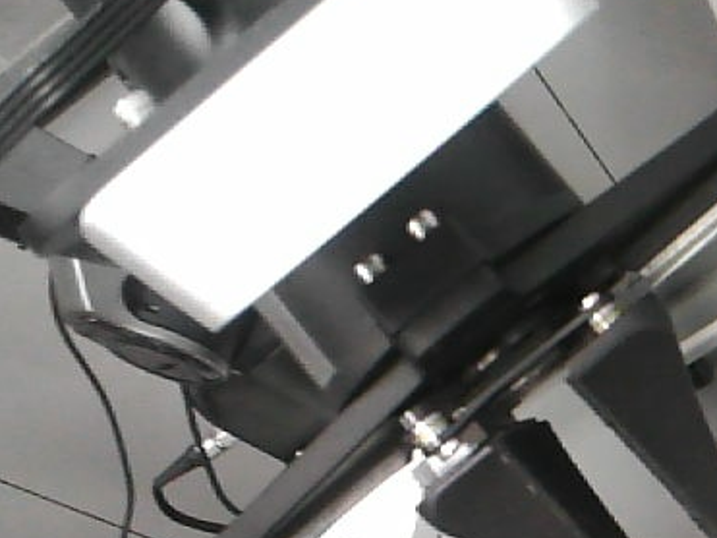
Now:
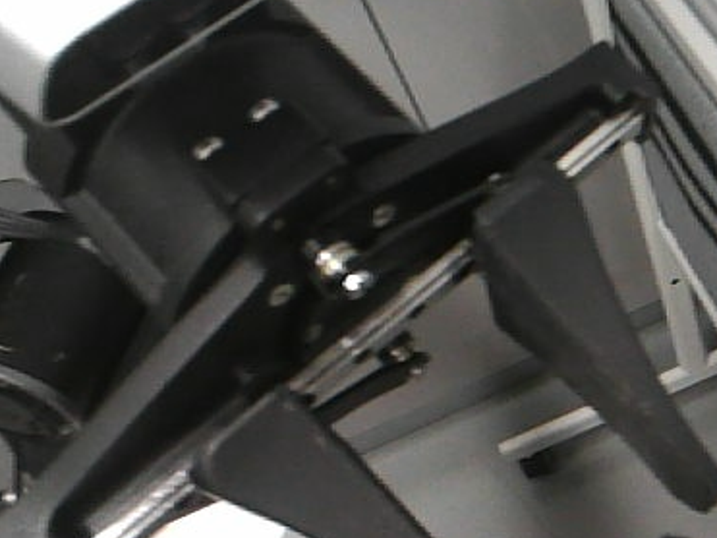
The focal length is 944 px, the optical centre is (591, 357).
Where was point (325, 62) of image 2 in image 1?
moved
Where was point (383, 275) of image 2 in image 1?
moved
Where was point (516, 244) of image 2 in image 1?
moved
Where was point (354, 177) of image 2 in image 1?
moved
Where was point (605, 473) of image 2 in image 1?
out of view
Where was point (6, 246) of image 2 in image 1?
hidden
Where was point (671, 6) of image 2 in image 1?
out of view
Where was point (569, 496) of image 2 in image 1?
out of view
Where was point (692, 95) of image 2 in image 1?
out of view
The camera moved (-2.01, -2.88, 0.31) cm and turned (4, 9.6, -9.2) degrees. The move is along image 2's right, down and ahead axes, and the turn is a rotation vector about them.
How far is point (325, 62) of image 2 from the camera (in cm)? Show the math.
Same point in image 1: it moved, so can't triangulate
Depth by eye ≈ 18.5 cm
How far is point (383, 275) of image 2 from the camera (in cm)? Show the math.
Same point in image 1: it moved, so can't triangulate
Depth by eye ≈ 18.5 cm
